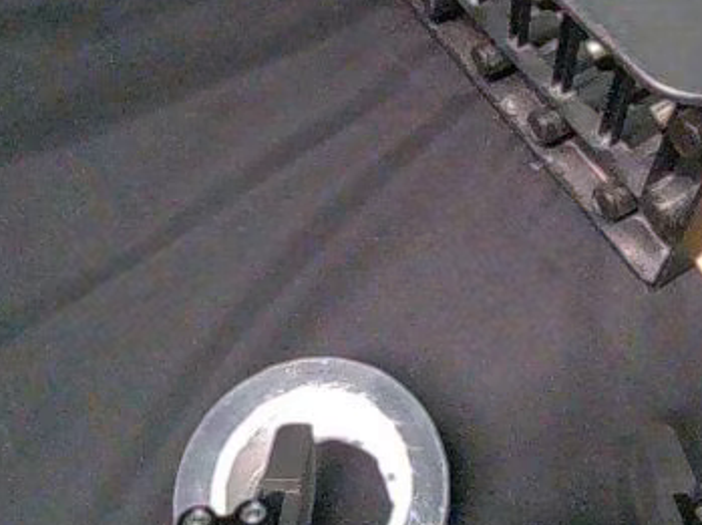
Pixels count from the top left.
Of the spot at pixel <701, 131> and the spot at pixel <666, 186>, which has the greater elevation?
the spot at pixel <701, 131>
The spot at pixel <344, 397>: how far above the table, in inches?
roughly 0.8 inches
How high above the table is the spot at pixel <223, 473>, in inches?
roughly 0.8 inches
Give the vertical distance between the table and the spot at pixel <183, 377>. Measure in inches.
roughly 0.0 inches
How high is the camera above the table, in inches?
roughly 7.8 inches
